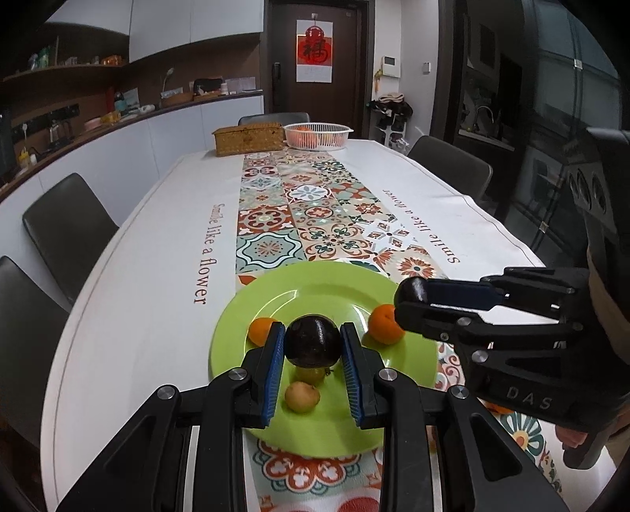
the spot at pixel (156, 288) observed depth:
28.9cm
the spot at pixel (386, 133) distance from viewpoint:
178.4cm
farther target (the spot at pixel (348, 122), the spot at pixel (304, 138)):
the spot at pixel (348, 122)
the spot at pixel (340, 292) range from camera:
27.8cm
measured distance the spot at pixel (340, 292) to the spot at pixel (348, 122):
230.4cm
the spot at pixel (436, 147) depth:
68.2cm
depth to the spot at pixel (236, 197):
49.6cm
d(the spot at pixel (156, 288), the spot at pixel (304, 138)):
71.8cm
